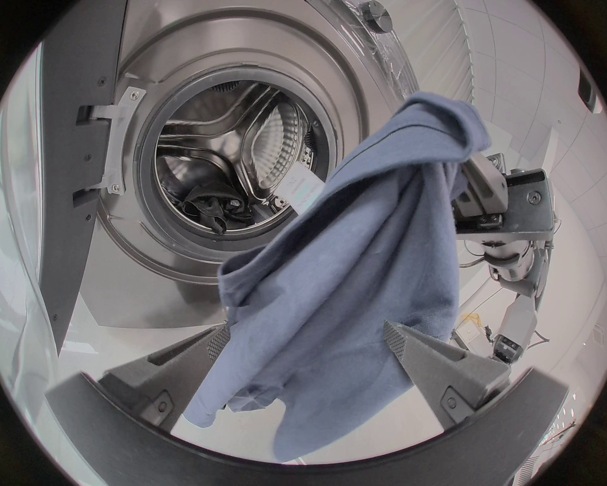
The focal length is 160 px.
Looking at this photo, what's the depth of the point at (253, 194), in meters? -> The depth is 0.558 m.
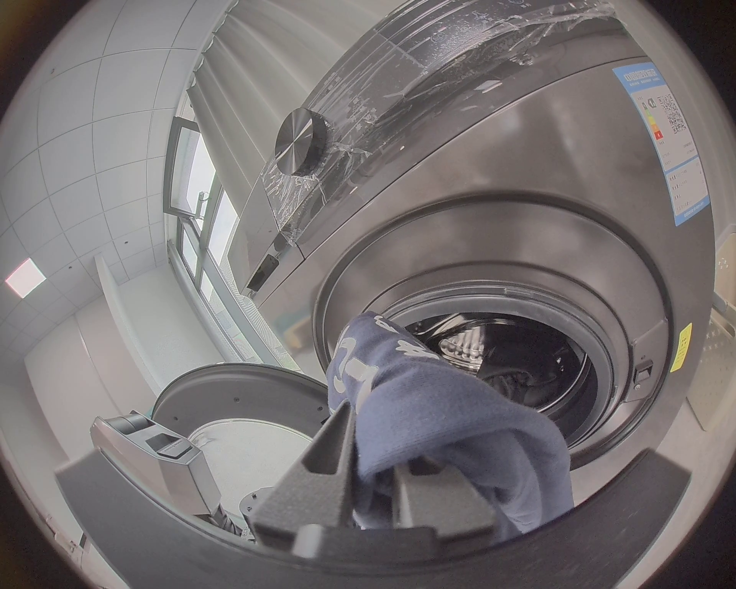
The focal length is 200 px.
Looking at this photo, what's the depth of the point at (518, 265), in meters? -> The depth is 0.121 m.
